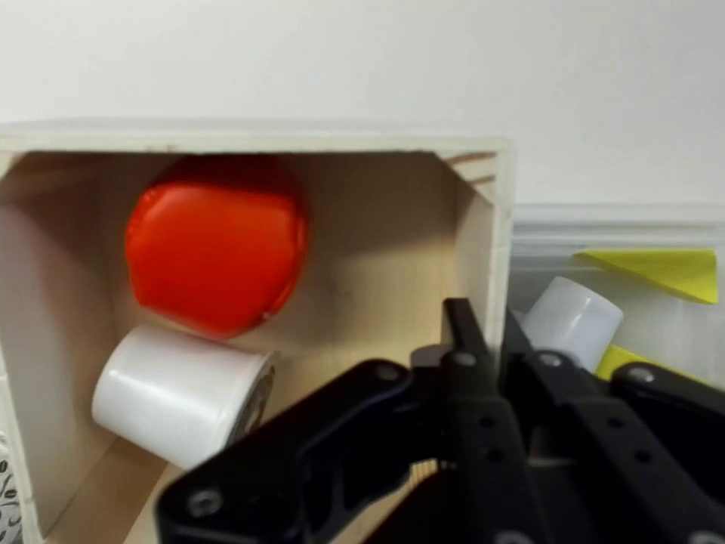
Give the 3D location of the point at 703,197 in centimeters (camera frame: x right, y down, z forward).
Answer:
(17.1, -3.7, 27.6)

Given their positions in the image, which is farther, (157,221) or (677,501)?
(157,221)

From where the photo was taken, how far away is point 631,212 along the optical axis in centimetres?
28.3

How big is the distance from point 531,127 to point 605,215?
0.060m

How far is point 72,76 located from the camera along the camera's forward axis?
0.309m

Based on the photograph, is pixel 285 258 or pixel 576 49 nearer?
pixel 285 258

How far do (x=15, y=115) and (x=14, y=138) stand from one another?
24.5 centimetres

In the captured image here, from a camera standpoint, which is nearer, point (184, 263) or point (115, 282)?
point (184, 263)

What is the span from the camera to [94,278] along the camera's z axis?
0.583 feet

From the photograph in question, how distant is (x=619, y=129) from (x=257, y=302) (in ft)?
0.707

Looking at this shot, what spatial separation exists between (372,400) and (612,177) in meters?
0.223

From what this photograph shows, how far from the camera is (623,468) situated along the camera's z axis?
84mm

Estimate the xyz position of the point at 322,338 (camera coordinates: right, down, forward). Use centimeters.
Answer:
(-1.4, 2.4, 19.5)

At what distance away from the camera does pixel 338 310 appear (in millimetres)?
192

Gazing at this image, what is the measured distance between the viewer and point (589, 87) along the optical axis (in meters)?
0.270

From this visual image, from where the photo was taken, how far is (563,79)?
0.271 meters

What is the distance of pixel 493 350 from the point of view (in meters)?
0.143

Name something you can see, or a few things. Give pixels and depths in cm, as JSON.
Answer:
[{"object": "box", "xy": [226, 143], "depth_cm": 11.8}, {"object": "white cup", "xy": [184, 396], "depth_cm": 15.6}]
